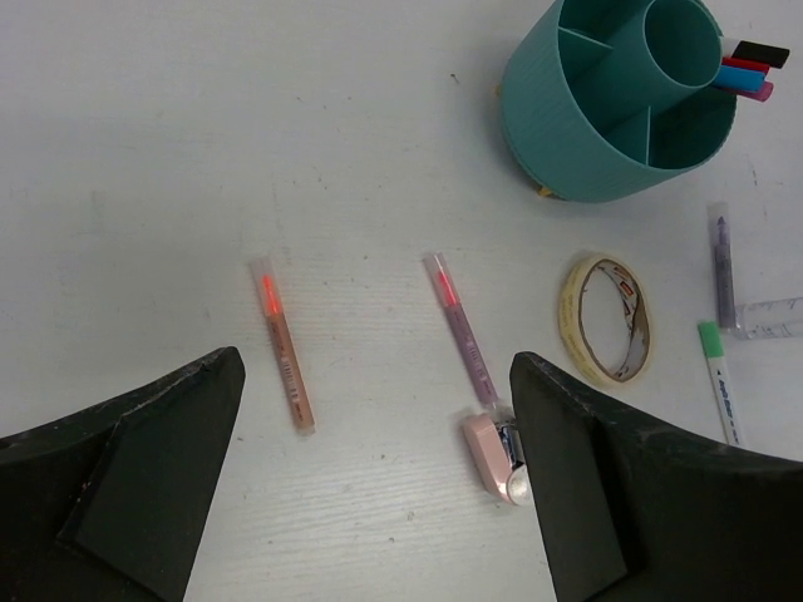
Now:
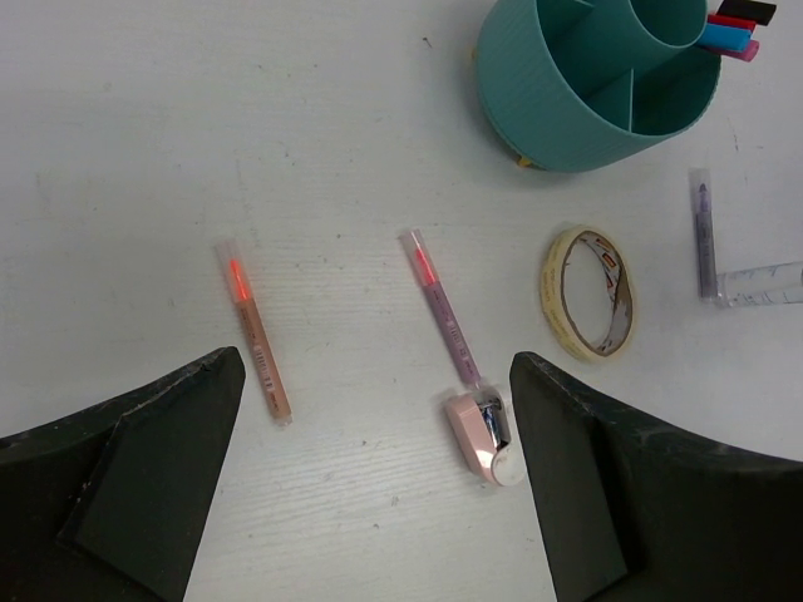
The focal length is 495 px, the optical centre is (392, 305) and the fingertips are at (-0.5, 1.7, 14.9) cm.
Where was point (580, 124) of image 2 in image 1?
[598, 157]
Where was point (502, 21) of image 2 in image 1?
[526, 61]
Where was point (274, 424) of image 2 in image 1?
[297, 434]
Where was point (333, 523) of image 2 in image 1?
[350, 534]
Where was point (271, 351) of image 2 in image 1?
[297, 363]
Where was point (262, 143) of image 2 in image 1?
[297, 168]
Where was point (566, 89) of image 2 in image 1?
[585, 124]
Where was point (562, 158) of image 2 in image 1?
[582, 189]
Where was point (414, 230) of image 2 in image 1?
[437, 253]
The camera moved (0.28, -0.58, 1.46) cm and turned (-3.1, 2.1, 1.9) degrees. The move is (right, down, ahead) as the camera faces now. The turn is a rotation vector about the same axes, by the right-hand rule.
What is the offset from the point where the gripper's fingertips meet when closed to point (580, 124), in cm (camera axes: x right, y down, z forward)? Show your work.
Same point in image 1: (598, 157)
Lens distortion: small
With the camera's turn undone = (598, 157) rotated by (3.1, -2.1, -1.9) degrees = (575, 123)
Disparity in x = 575 - 580 = -5 px, too small to triangulate
Depth ≈ 30.0 cm
Right of the camera ≈ 11.5 cm
Down from the camera ≈ -11.1 cm
From the fingertips = (right, down, depth) - fingertips = (11.5, -11.1, 30.0) - (-0.5, 1.7, 14.9) = (12.0, -12.8, 15.1) cm
Between the fingers? no
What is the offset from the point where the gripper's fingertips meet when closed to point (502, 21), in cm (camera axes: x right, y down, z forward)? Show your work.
Same point in image 1: (526, 61)
Lens distortion: small
With the camera's turn undone = (526, 61) rotated by (3.1, -2.1, -1.9) degrees = (502, 25)
Disparity in y = 25 - 21 = 4 px, too small to triangulate
Depth ≈ 31.0 cm
Right of the camera ≈ 7.0 cm
Down from the camera ≈ -18.0 cm
From the fingertips = (right, down, depth) - fingertips = (7.0, -18.0, 31.0) - (-0.5, 1.7, 14.9) = (7.5, -19.7, 16.1) cm
Between the fingers? no
